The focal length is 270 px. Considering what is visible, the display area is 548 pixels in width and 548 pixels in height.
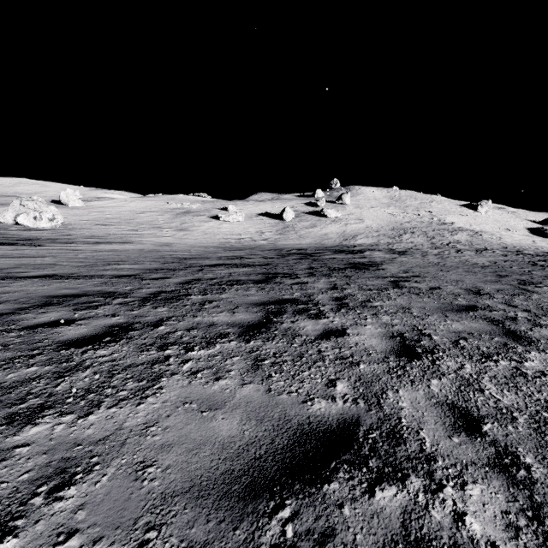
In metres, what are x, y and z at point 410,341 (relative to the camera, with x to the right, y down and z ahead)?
(1.98, 0.98, 3.98)

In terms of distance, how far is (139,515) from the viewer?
142 centimetres

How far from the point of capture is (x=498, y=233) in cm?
4216

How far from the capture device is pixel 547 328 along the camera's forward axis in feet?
16.1

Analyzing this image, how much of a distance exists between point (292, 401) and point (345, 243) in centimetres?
3020

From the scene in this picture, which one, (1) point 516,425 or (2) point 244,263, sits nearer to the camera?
(1) point 516,425

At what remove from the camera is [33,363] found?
2.86 meters

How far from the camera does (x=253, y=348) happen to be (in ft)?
11.5

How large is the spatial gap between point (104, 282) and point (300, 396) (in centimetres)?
657

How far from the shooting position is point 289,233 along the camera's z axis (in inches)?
1457

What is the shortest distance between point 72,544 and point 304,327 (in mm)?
3432

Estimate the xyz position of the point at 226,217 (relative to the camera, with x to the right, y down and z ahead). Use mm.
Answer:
(-6851, -8209, 39500)

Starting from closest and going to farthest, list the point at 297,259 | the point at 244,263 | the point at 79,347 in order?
the point at 79,347
the point at 244,263
the point at 297,259

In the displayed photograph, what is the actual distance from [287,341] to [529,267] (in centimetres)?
1797

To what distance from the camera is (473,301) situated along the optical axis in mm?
6711

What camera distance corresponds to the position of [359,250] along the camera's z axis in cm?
2384

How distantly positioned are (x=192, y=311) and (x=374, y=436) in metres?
3.69

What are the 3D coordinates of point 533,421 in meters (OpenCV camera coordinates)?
(2.19, 1.25, 2.32)

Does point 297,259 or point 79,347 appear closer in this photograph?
point 79,347

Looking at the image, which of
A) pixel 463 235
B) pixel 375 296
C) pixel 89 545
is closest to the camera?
pixel 89 545

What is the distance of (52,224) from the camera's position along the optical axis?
26.0m

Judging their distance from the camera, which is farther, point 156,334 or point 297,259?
point 297,259

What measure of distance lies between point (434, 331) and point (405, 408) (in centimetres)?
250
